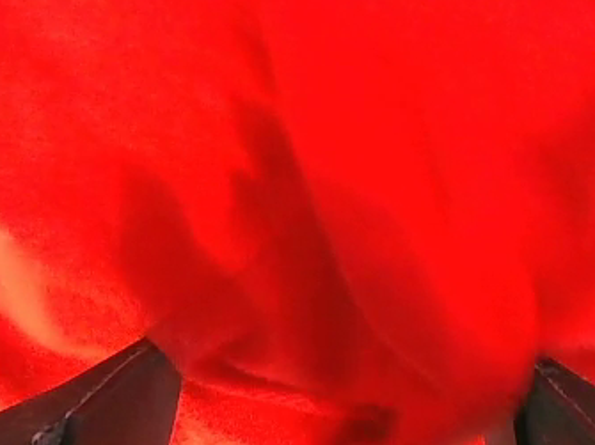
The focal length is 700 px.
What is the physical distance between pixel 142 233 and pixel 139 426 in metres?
0.035

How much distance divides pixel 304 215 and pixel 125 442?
0.167ft

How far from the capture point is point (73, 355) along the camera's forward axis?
0.471ft

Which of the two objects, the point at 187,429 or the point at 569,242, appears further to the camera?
the point at 187,429

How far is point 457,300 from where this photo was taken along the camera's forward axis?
0.425 ft

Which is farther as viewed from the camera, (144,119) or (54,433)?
(144,119)

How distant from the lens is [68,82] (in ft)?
0.380

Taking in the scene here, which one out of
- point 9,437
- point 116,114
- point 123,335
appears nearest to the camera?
point 9,437

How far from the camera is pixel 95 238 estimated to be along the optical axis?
129mm

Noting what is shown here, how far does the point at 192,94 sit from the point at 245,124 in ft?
0.033

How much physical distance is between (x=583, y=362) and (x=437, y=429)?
0.109 ft

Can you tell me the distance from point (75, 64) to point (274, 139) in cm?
3.4

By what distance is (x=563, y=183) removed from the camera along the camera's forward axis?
12.1 centimetres

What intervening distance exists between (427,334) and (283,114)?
5.1cm

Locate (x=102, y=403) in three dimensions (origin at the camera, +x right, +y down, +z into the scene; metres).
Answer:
(-0.029, 0.027, 0.105)

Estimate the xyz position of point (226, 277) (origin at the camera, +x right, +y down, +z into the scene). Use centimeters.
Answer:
(-1.4, 1.1, 13.5)

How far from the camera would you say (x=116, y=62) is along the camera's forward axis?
11.4 cm

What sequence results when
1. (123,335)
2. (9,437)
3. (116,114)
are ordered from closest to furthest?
(9,437) < (116,114) < (123,335)

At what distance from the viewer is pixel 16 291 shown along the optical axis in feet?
0.447

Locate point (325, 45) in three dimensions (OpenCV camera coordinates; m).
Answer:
(0.005, -0.027, 0.109)

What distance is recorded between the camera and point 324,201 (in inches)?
4.83

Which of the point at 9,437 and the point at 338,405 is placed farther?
the point at 338,405

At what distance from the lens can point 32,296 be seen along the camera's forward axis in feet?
0.446
